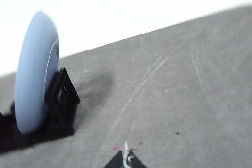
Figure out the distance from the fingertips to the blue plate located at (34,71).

Measured at the fingertips, my distance to the blue plate located at (34,71) is 222 mm.

